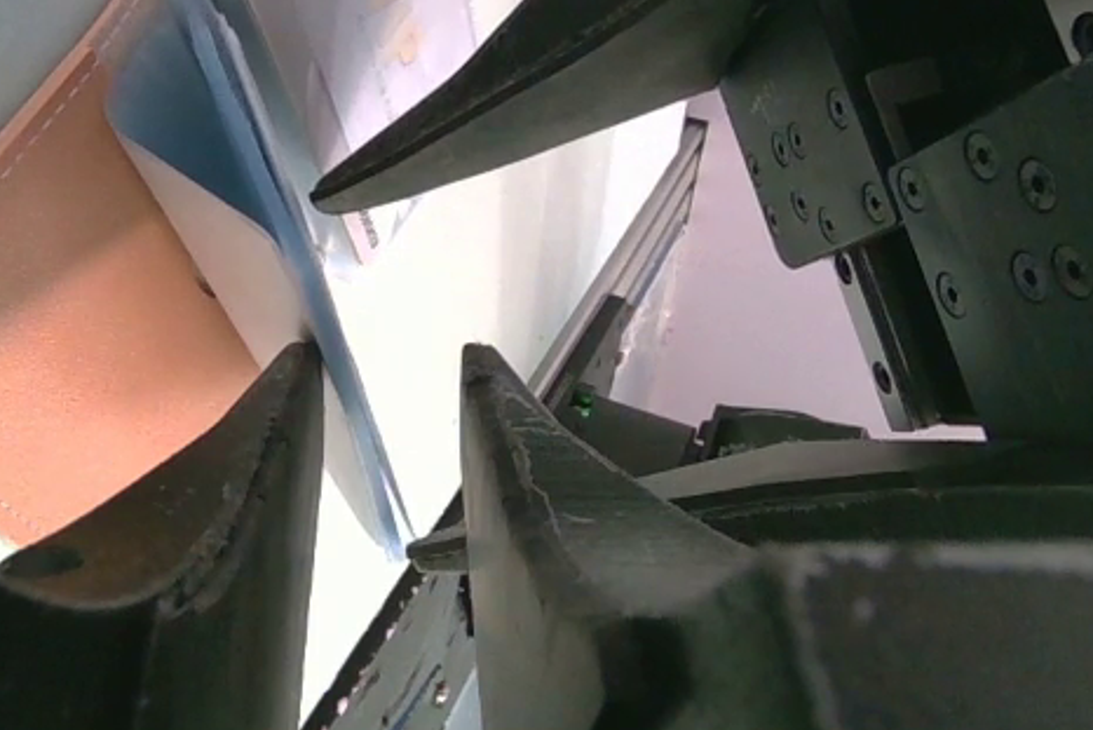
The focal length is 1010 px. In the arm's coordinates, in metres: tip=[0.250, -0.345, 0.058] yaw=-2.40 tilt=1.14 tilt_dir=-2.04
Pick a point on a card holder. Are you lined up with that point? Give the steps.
Card holder: at (31, 357)
Spot straight below the gripper: (388, 363)
Gap right in the image ~ -0.020 m
Gap up in the image ~ -0.002 m
Image right, in the arm's axes = (cos(yaw), sin(yaw)) = (cos(-2.40), sin(-2.40)) = (-0.737, -0.675)
Image up, in the arm's axes = (-sin(yaw), cos(yaw)) = (0.675, -0.737)
Move = gap right * image right + gap up * image up = -0.020 * (-0.737, -0.675) + (-0.002) * (0.675, -0.737) = (0.013, 0.015) m
Target = tip + move = (0.250, -0.345) + (0.013, 0.015) = (0.263, -0.330) m
Length of the move = sqrt(0.013**2 + 0.015**2) = 0.01985 m
Lined up (within 0.02 m)? 0.01985 < 0.02, so yes
